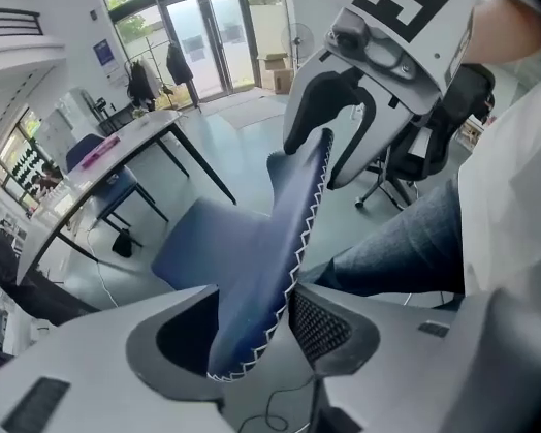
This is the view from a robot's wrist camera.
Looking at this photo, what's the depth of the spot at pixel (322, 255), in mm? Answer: 980 mm.
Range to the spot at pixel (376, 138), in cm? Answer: 11.1 cm.
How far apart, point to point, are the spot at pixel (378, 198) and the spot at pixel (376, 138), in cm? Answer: 132.2 cm.
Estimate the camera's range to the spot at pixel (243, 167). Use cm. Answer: 149.1 cm.
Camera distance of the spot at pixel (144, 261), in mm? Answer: 983 mm.
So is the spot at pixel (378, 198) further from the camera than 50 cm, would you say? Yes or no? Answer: Yes.
